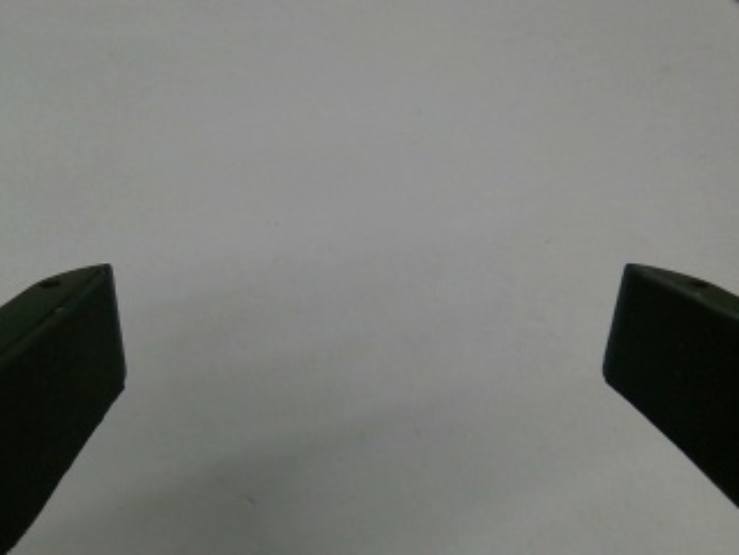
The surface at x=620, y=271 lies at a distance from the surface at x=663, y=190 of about 0.06m.
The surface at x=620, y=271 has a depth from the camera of 0.20m.
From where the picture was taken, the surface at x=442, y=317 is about 0.17m away.
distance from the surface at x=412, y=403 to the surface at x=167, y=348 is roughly 0.08m
